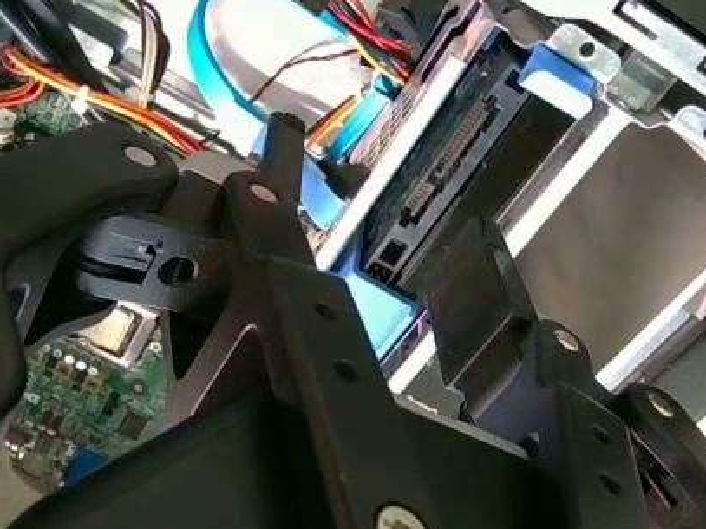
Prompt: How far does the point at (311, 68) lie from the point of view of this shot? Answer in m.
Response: 0.31 m

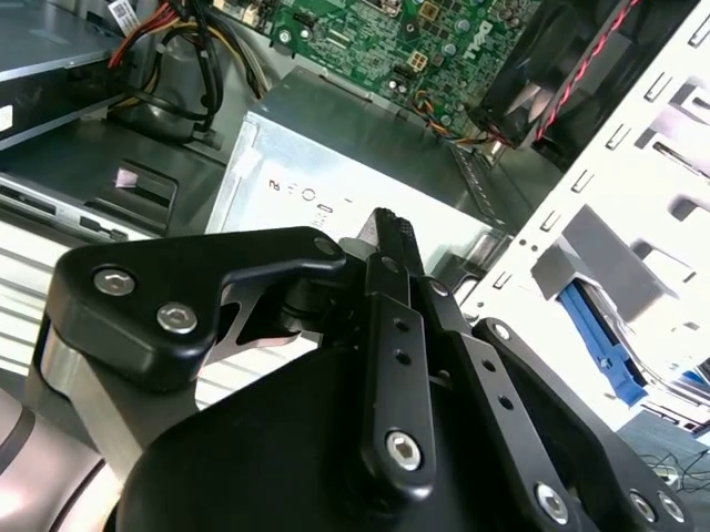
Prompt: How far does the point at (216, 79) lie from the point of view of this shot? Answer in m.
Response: 0.31 m

